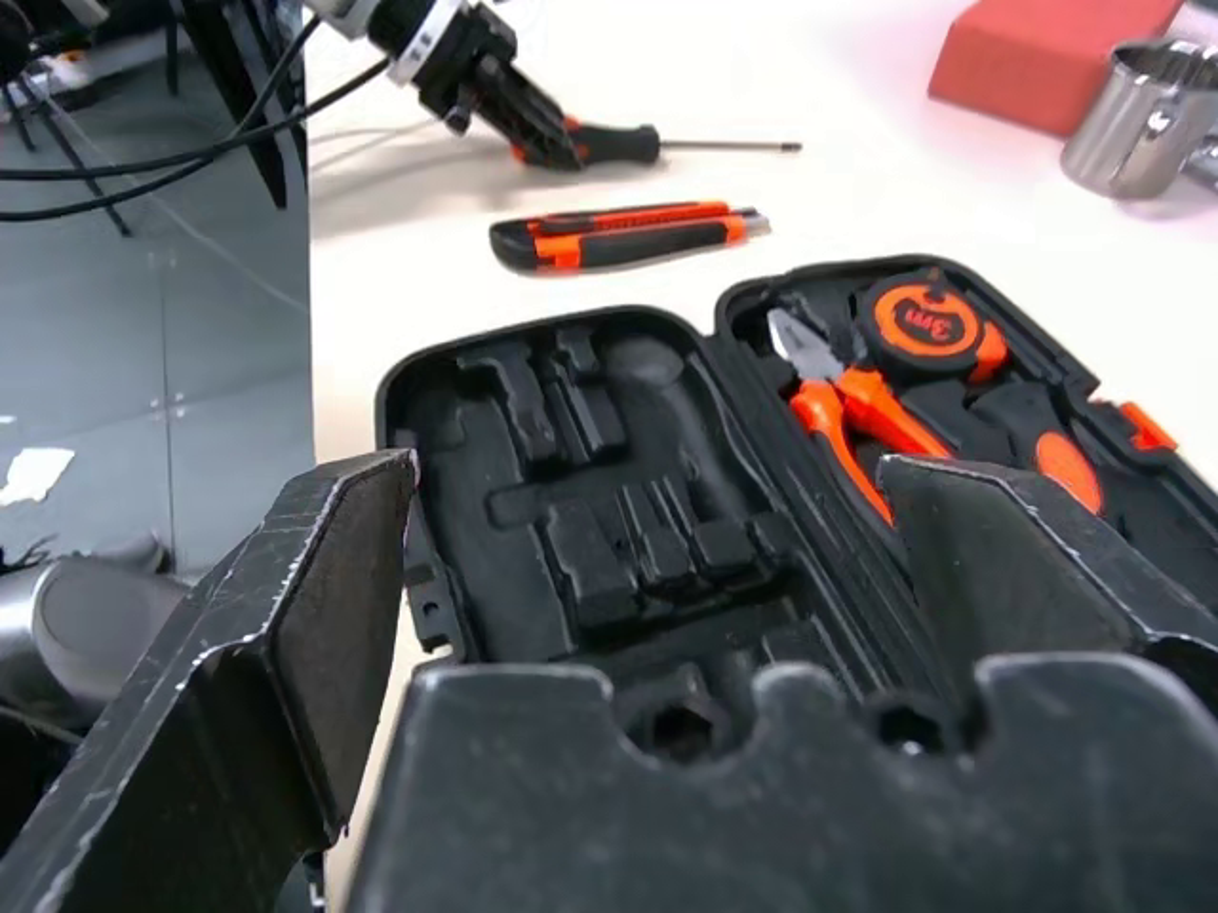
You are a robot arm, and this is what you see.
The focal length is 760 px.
Operator: The length of the black-and-orange-handled screwdriver at [564, 242] is what (cm)?
Robot: Best guess, 15.5 centimetres.
Operator: how far away is the black-and-orange-handled screwdriver at [564, 242] from the camera in this shot
(in cm)
Robot: The depth is 38.8 centimetres.
